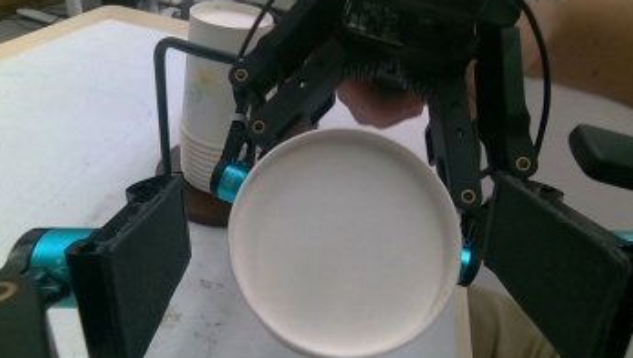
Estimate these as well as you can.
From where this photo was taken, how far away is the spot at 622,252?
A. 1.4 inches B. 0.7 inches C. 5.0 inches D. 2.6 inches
D. 2.6 inches
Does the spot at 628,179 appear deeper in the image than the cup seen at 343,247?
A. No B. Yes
B. Yes
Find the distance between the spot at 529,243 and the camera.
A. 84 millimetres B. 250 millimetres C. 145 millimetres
A. 84 millimetres
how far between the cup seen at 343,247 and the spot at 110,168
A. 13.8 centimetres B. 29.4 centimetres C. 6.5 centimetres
B. 29.4 centimetres
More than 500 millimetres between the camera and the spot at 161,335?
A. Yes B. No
B. No
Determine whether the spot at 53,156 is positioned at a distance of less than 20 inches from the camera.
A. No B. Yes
B. Yes
